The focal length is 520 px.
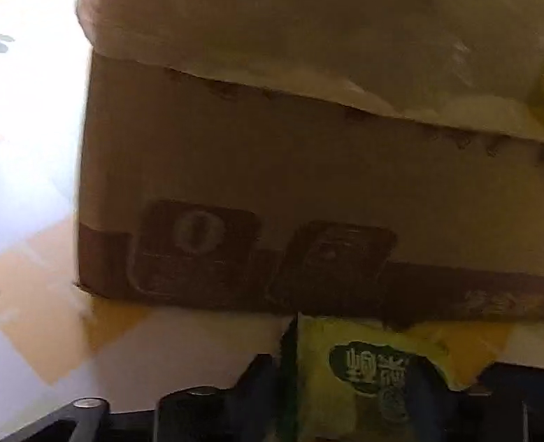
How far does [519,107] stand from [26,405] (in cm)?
16.4

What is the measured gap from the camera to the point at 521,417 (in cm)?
8.3

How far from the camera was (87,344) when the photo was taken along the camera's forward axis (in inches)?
6.33

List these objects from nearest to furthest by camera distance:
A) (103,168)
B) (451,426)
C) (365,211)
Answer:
(451,426) < (103,168) < (365,211)

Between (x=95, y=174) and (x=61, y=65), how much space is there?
0.562ft

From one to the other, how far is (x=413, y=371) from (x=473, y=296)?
0.081 m

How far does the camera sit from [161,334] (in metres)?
0.171

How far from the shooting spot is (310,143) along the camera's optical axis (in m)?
0.129

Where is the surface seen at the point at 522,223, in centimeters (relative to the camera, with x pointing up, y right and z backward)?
(0.0, 8.5, -16.4)

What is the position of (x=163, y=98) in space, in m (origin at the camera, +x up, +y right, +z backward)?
(0.027, -0.025, -0.115)

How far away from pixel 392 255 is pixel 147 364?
3.45 inches

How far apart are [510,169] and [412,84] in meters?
0.050

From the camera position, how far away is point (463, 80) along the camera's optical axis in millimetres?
116

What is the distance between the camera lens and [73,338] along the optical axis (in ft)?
0.526

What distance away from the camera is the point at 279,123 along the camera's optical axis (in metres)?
0.123

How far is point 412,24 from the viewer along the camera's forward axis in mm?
105

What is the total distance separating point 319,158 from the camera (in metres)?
0.133

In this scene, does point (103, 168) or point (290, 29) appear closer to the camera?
point (290, 29)

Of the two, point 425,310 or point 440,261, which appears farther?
point 425,310

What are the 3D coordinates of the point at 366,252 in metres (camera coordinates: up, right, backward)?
(-0.010, 0.030, -0.165)

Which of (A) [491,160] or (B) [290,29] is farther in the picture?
(A) [491,160]

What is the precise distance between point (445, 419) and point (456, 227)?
7.8cm

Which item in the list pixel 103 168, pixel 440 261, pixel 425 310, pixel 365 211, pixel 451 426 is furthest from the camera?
pixel 425 310
